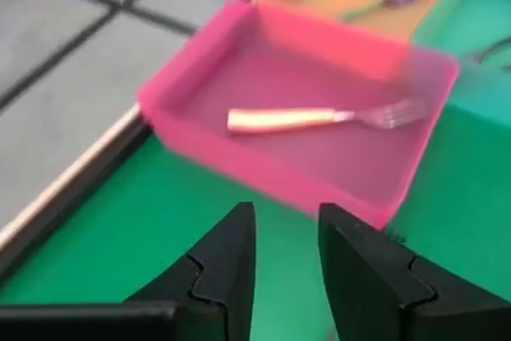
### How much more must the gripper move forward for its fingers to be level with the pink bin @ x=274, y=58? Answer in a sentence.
The along-axis distance from the fingertips to the pink bin @ x=274, y=58 works out to 409 millimeters.

